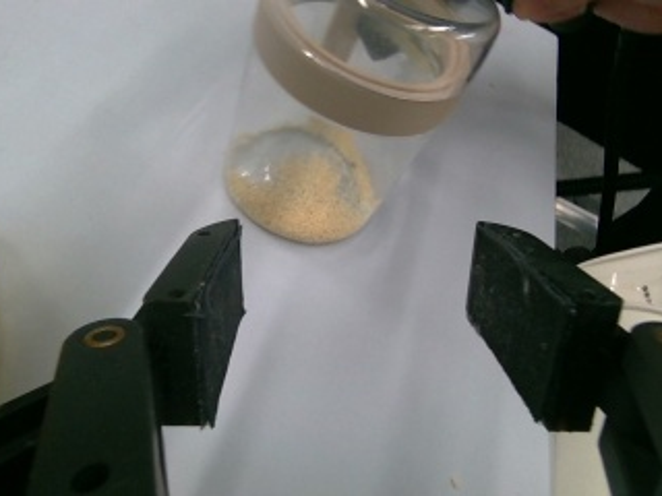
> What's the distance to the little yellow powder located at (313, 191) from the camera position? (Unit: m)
0.181 meters.
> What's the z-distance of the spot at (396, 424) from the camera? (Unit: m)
I'd say 0.183 meters.
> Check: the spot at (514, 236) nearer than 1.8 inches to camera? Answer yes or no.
no
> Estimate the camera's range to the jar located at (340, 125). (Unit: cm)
The depth is 14.6 centimeters.
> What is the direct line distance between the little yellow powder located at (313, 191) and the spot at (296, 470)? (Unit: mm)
About 105 millimeters, straight-line.
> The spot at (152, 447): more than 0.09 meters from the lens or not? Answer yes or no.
no
